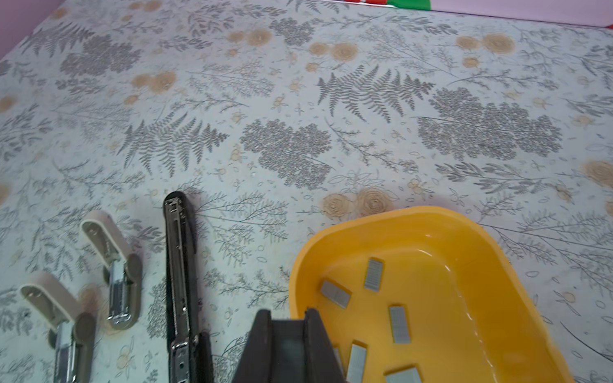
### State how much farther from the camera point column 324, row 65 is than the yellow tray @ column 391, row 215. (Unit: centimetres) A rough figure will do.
about 17 centimetres

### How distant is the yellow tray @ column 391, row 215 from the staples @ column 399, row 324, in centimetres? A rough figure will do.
about 9 centimetres

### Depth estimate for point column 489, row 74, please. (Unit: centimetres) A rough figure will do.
about 38 centimetres

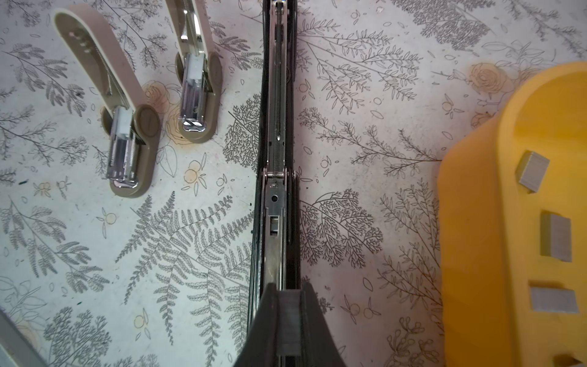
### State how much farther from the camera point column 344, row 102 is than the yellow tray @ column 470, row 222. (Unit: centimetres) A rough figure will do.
about 6 centimetres

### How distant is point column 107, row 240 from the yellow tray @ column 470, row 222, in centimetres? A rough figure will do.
about 24 centimetres

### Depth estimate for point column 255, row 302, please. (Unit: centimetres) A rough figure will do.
about 13 centimetres

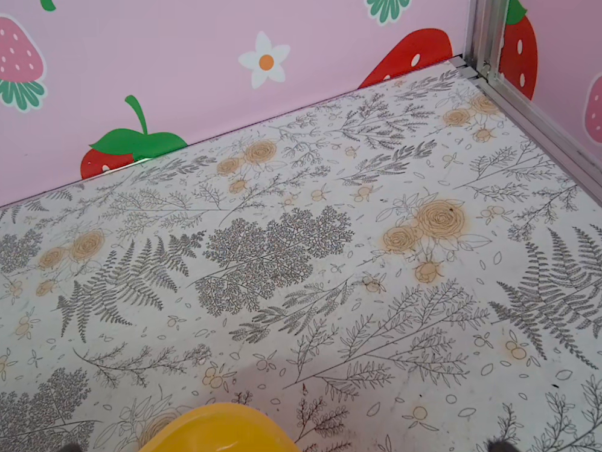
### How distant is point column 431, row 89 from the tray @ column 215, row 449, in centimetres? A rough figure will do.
about 43 centimetres

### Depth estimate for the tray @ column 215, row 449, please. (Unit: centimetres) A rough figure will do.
about 24 centimetres

